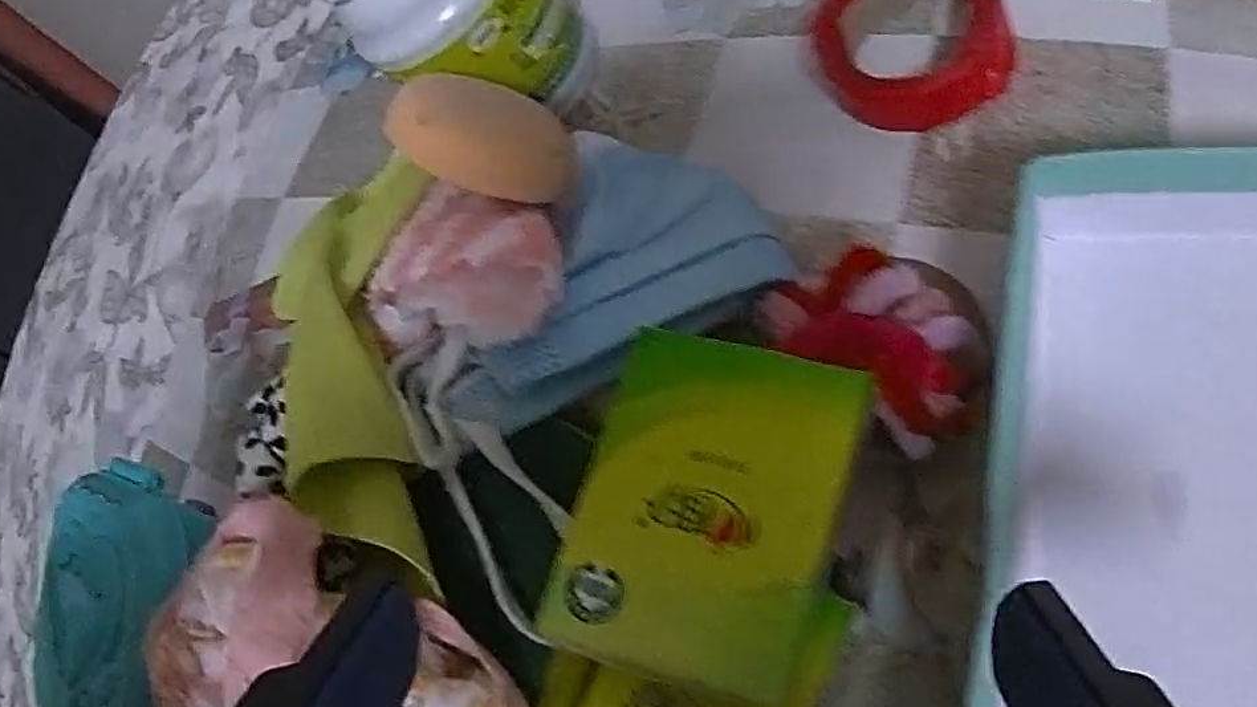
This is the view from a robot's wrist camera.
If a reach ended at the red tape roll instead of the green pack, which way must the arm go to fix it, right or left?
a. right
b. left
b. left
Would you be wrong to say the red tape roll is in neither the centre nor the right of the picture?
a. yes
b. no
a. yes
